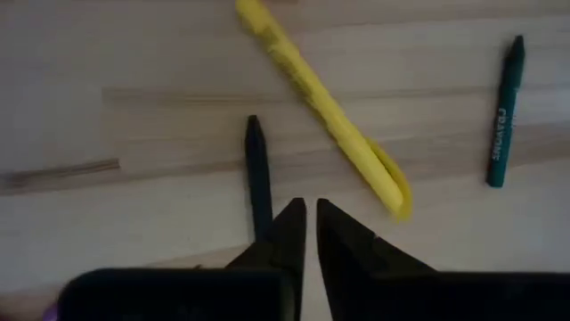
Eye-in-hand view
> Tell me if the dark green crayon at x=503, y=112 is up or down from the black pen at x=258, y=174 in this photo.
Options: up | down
up
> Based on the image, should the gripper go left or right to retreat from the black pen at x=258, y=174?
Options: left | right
right
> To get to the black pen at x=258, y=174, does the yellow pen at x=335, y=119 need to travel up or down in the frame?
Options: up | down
down
